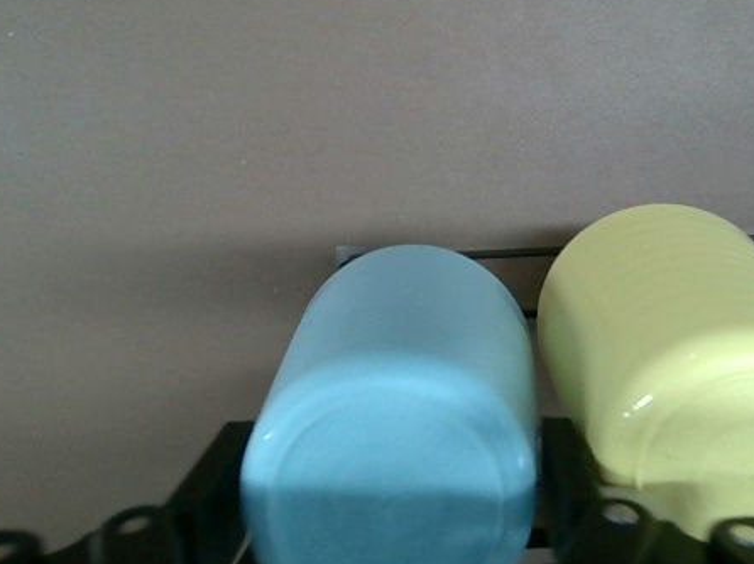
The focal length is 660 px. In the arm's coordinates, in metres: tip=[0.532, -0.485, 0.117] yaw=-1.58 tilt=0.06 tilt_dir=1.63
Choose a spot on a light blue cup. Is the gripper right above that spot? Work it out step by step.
Light blue cup: pixel (389, 473)
Spot straight below the gripper: (400, 445)
Gap right in the picture ≈ 0.003 m
Gap up in the picture ≈ 0.013 m (measured parallel to the ground, though from here the point appears below the landing spot)
Picture right, in the arm's axes = (cos(yaw), sin(yaw)) = (cos(-1.58), sin(-1.58)) = (-0.009, -1.000)
Picture up, in the arm's axes = (-sin(yaw), cos(yaw)) = (1.000, -0.009)
Move = gap right * picture right + gap up * picture up = 0.003 * (-0.009, -1.000) + 0.013 * (1.000, -0.009) = (0.013, -0.003) m
New position = tip + move = (0.532, -0.485) + (0.013, -0.003) = (0.545, -0.488) m
Distance to move = sqrt(0.013^2 + (-0.003)^2) = 0.013 m
Lined up (within 0.02 m)? 0.013 < 0.02, so yes
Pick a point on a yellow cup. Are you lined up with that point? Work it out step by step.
Yellow cup: pixel (715, 401)
Spot straight below the gripper: (400, 445)
Gap right in the picture ≈ 0.065 m
Gap up in the picture ≈ 0.027 m
Picture right, in the arm's axes = (cos(yaw), sin(yaw)) = (cos(-1.58), sin(-1.58)) = (-0.009, -1.000)
Picture up, in the arm's axes = (-sin(yaw), cos(yaw)) = (1.000, -0.009)
Move = gap right * picture right + gap up * picture up = 0.065 * (-0.009, -1.000) + 0.027 * (1.000, -0.009) = (0.026, -0.065) m
New position = tip + move = (0.532, -0.485) + (0.026, -0.065) = (0.558, -0.550) m
Distance to move = sqrt(0.026^2 + (-0.065)^2) = 0.070 m
Lined up (within 0.02 m)? 0.070 >= 0.02, so no
